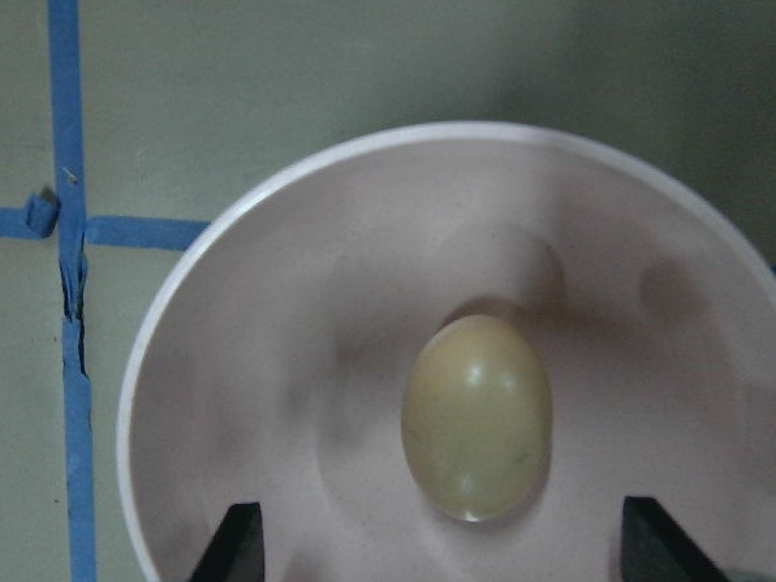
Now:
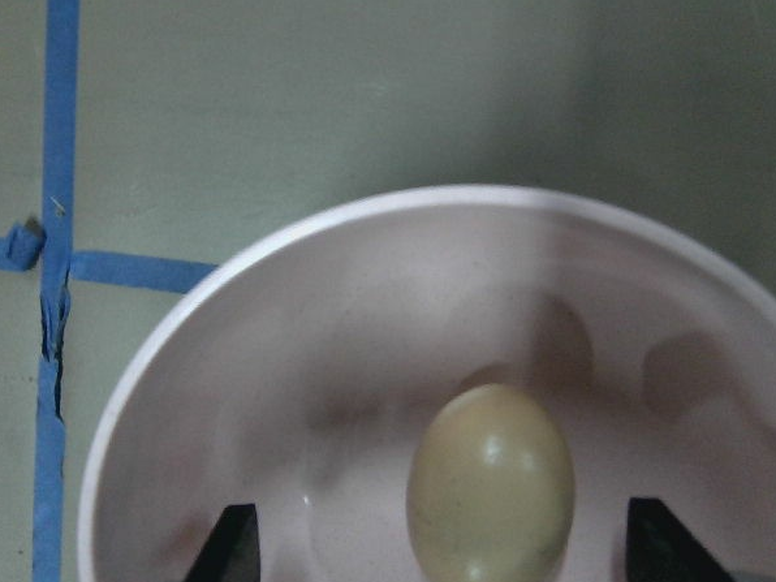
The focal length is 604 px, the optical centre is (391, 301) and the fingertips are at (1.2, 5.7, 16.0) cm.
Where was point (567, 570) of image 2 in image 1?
[553, 485]
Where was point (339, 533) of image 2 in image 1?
[347, 463]
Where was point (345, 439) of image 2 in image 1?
[350, 377]
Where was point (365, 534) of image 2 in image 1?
[373, 464]
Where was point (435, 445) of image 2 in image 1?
[426, 372]
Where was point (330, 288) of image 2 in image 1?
[325, 232]
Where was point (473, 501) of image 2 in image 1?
[459, 418]
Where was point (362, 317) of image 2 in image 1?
[358, 259]
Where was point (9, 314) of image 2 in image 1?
[31, 280]
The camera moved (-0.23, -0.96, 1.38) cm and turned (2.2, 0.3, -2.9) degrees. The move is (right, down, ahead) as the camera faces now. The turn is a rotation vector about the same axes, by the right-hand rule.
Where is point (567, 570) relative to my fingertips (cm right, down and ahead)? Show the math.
In image 1: (553, 485)
Lens distortion: small
With the camera's turn undone = (553, 485) rotated by (-2.2, -0.3, 2.9) degrees = (541, 518)
Parallax in y = 518 - 570 = -52 px
Pixels from centre = 518 - 301 = 217 px
Depth = (focal length * move down - pixels from centre * move ahead) / parallax = (604 * (-0.96) - 217 * 1.38) / (-52) = (-579.84 - 299.46) / (-52) = -879.3 / (-52) = 16.9 cm
Right of the camera = (x - centre x) * depth / focal length = (567 - 391) * 16.9 / 604 = 4.9 cm
Down from the camera = (y - centre y) * depth / focal length = (570 - 301) * 16.9 / 604 = 7.5 cm
Offset = (right, down, depth) - fingertips = (4.9, 7.5, 16.9) - (1.2, 5.7, 16.0) = (3.7, 1.8, 0.9) cm
Between the fingers? no
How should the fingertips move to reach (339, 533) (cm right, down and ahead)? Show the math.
In image 1: (347, 463)
Lens distortion: small
With the camera's turn undone = (347, 463) rotated by (-2.2, -0.3, 2.9) degrees = (334, 486)
Parallax in y = 486 - 533 = -47 px
Pixels from centre = 486 - 301 = 185 px
Depth = (focal length * move down - pixels from centre * move ahead) / parallax = (604 * (-0.96) - 185 * 1.38) / (-47) = (-579.84 - 255.3) / (-47) = -835.14 / (-47) = 17.8 cm
Right of the camera = (x - centre x) * depth / focal length = (339 - 391) * 17.8 / 604 = -1.5 cm
Down from the camera = (y - centre y) * depth / focal length = (533 - 301) * 17.8 / 604 = 6.8 cm
Offset = (right, down, depth) - fingertips = (-1.5, 6.8, 17.8) - (1.2, 5.7, 16.0) = (-2.7, 1.1, 1.8) cm
Between the fingers? no
